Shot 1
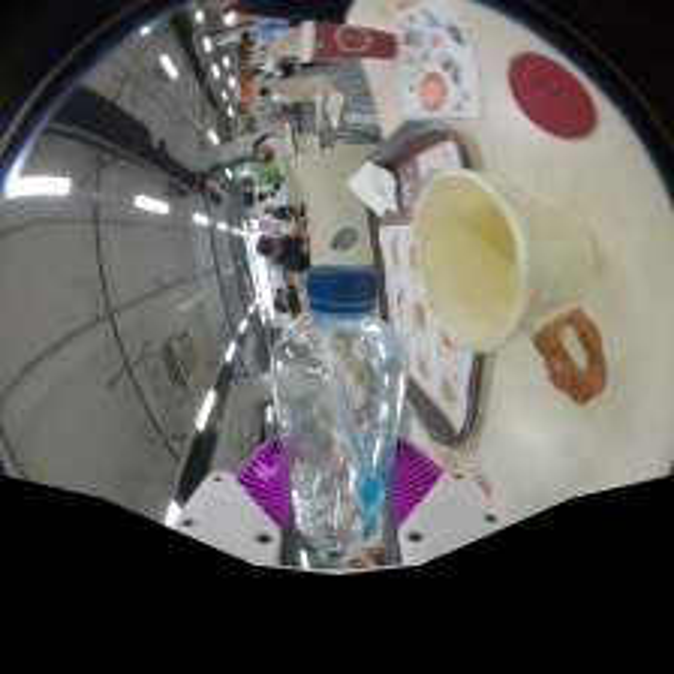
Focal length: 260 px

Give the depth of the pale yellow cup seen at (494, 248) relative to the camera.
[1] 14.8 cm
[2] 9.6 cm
[1] 14.8 cm
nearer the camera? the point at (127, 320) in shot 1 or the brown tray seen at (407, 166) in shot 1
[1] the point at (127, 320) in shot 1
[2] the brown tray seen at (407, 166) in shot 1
[2] the brown tray seen at (407, 166) in shot 1
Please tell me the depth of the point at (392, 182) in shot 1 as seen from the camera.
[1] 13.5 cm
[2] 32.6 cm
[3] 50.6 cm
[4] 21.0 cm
[2] 32.6 cm
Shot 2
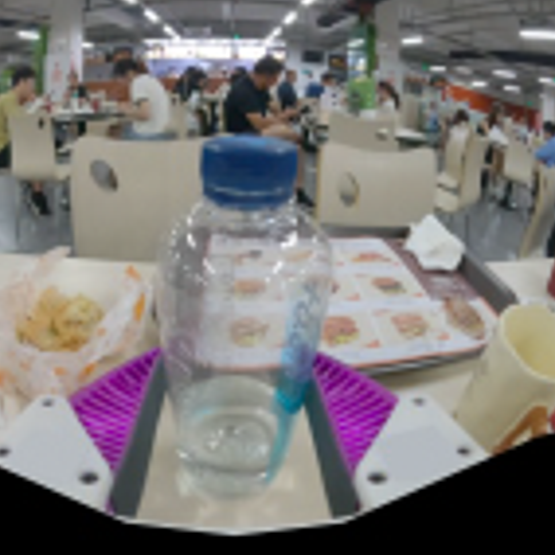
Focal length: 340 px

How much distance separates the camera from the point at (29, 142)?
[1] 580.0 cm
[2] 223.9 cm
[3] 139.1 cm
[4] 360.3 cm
[3] 139.1 cm
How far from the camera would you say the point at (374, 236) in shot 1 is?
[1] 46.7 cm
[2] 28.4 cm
[1] 46.7 cm
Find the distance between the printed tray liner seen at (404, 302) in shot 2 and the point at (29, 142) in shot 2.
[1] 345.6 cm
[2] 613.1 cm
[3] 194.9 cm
[3] 194.9 cm
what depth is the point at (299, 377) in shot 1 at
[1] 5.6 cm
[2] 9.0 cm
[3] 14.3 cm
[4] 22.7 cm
[2] 9.0 cm
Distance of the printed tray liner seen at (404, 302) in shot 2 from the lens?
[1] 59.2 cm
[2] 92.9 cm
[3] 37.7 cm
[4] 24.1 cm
[3] 37.7 cm
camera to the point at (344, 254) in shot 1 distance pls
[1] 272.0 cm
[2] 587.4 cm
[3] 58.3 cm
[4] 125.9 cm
[3] 58.3 cm
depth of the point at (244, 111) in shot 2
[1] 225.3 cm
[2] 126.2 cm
[1] 225.3 cm
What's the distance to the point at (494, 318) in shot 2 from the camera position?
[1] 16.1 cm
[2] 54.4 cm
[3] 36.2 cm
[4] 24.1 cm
[3] 36.2 cm
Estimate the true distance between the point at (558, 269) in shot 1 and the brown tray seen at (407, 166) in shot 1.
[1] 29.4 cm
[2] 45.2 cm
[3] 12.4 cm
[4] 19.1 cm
[1] 29.4 cm
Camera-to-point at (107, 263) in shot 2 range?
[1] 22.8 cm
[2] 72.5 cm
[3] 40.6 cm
[3] 40.6 cm
